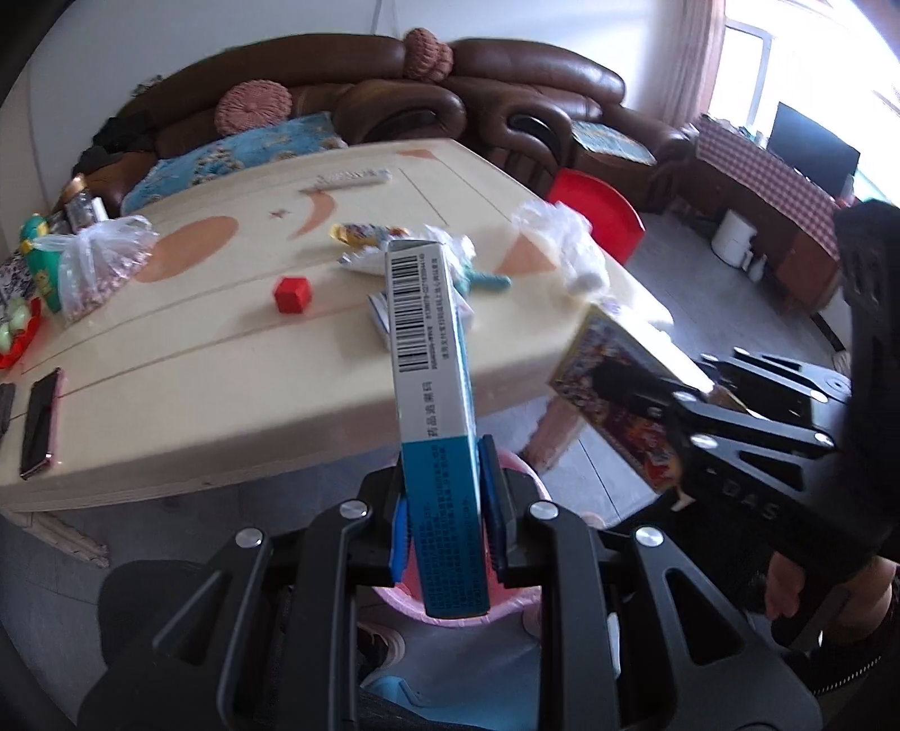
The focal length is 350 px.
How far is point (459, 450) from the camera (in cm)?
8.6
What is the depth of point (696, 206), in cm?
179.1
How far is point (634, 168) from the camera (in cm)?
147.0
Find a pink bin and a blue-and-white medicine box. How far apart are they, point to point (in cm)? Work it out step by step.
Pink bin: at (514, 601), depth: about 33.6 cm
Blue-and-white medicine box: at (431, 365), depth: about 9.2 cm
Offset in the image plane: about 29.6 cm
Depth offset = 33.6 - 9.2 = 24.4 cm
Straight-line distance = sqrt(offset in the image plane^2 + depth offset^2) = sqrt(29.6^2 + 24.4^2) = 38.4 cm
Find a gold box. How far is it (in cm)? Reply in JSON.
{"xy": [645, 442], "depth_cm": 14.4}
